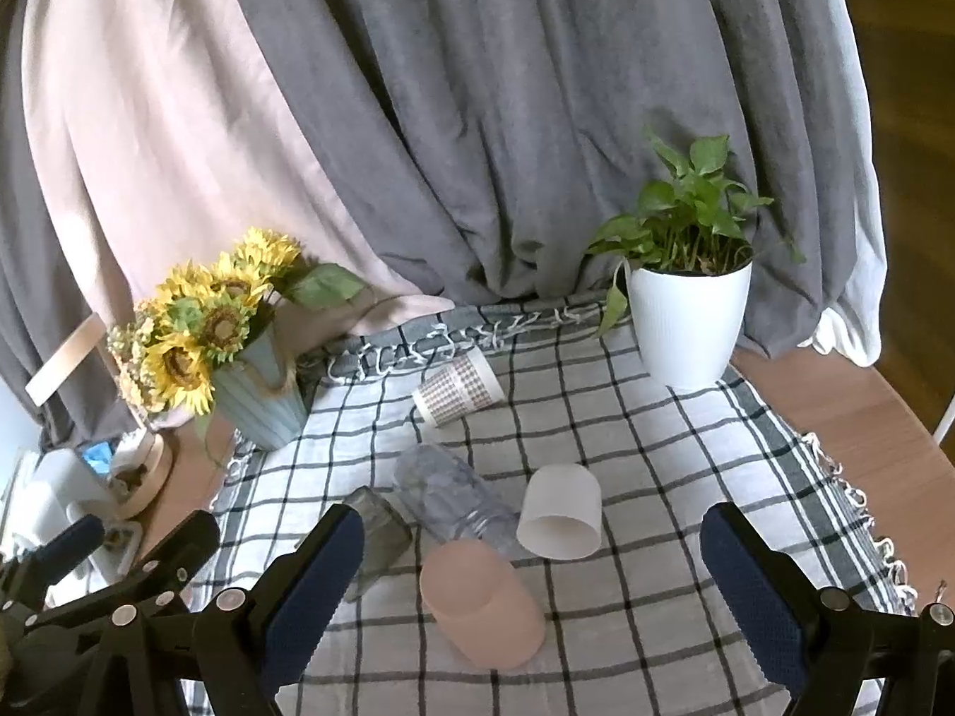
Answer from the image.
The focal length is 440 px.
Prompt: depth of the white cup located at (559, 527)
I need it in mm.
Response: about 326 millimetres

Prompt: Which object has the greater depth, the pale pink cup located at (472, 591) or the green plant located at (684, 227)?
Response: the green plant

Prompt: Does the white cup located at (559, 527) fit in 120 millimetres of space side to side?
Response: yes

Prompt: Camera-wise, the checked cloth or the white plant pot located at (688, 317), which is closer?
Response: the checked cloth

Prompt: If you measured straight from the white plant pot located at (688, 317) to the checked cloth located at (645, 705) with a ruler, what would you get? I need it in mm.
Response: about 351 millimetres

